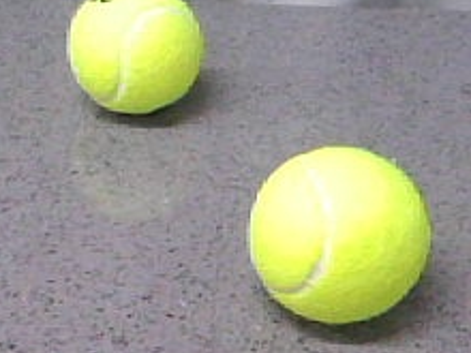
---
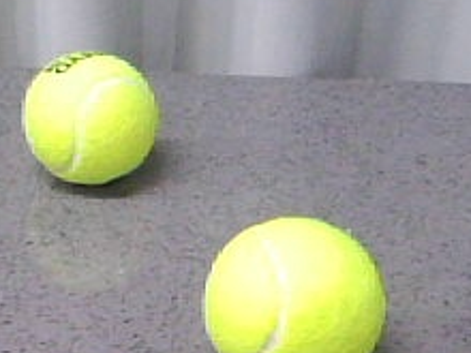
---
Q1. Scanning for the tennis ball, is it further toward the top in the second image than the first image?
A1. no

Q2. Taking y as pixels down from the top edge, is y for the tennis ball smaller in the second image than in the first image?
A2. no

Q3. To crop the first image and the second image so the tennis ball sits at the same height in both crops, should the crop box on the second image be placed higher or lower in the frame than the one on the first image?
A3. lower

